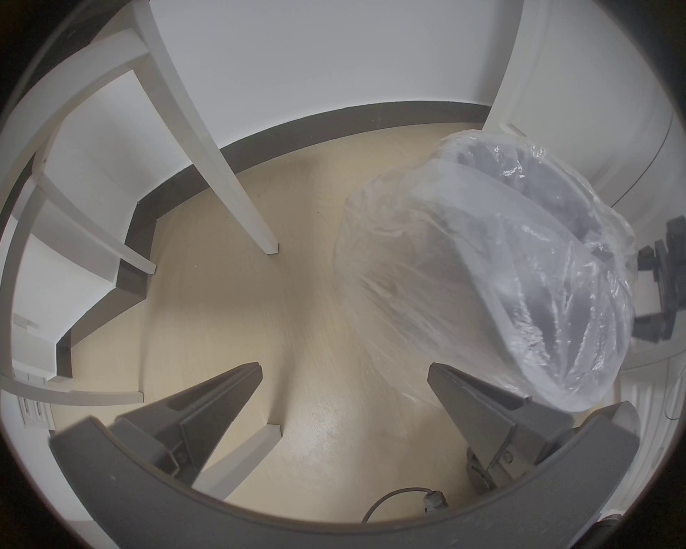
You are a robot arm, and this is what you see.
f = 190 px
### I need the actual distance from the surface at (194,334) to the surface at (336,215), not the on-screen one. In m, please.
Just about 0.388 m.

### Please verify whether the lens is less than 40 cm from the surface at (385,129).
nope

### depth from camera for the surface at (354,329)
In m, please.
Approximately 0.297 m.

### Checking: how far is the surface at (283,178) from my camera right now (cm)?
About 44.4 cm.

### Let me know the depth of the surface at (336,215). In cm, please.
That's 38.5 cm.

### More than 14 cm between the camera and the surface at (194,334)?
yep

